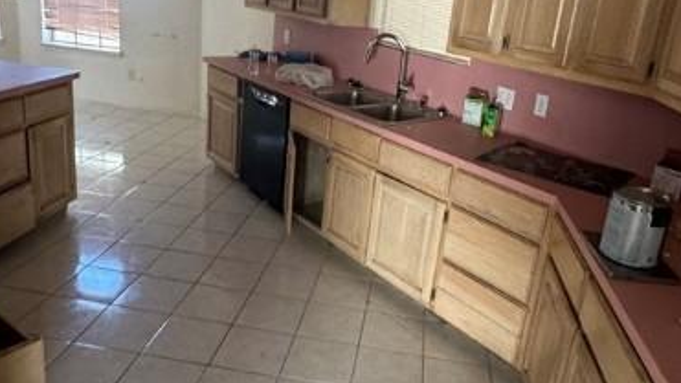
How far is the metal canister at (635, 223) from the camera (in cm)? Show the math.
Opposite edges: (645, 186), (625, 268)
Physical span ≈ 25.7 cm
Span in pixels = √((645 - 625)² + (268 - 186)²) = 84 px
Focal length ≈ 560 px
Distance from the camera = focal length · physical span / span in pixels = 560 · 25.7 / 84 = 171.3 cm
